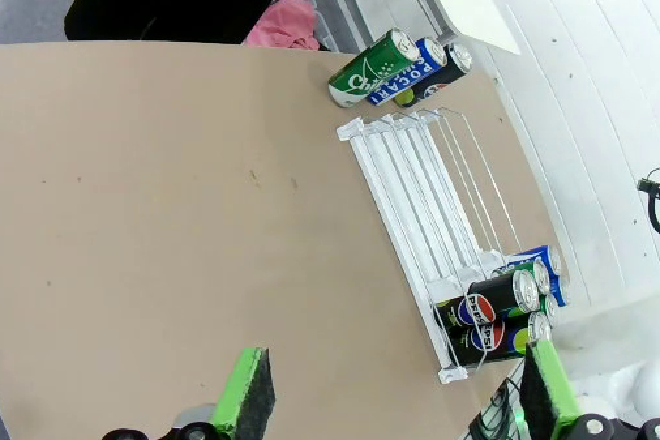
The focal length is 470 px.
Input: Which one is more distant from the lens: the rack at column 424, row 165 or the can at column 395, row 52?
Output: The rack.
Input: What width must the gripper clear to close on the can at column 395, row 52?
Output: ~4.4cm.
